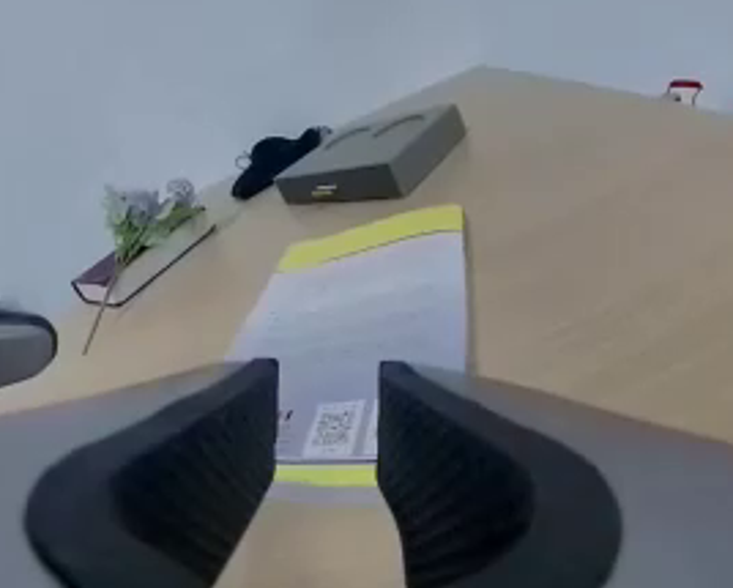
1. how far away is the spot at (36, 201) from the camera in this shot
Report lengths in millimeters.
1064
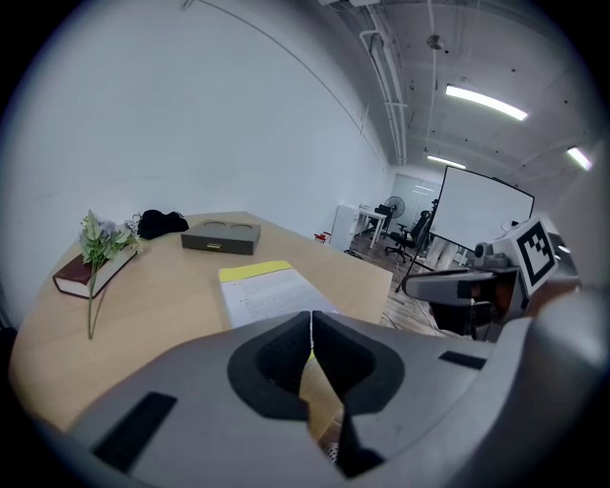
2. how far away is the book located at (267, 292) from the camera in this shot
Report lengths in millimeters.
279
